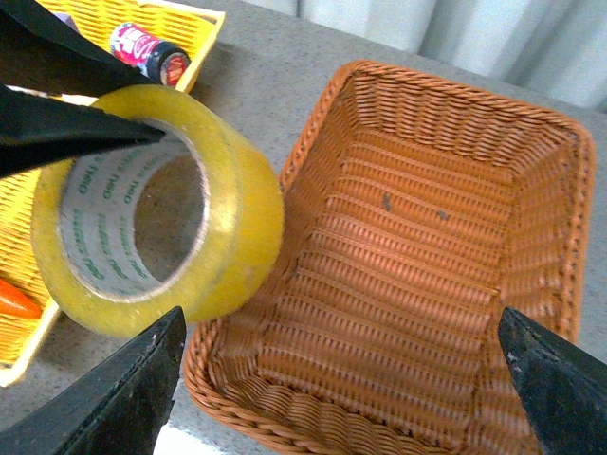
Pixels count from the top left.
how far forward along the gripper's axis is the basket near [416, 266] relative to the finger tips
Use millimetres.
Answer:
200 millimetres.
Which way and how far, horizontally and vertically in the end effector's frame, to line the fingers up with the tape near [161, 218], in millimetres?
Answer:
149 millimetres to the left and 105 millimetres down.
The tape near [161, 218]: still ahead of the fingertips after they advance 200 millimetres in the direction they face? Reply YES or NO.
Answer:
YES.
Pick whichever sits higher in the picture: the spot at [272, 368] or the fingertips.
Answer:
The fingertips.
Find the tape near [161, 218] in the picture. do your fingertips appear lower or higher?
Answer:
Lower.
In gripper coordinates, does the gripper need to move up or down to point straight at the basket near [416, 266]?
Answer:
Down.
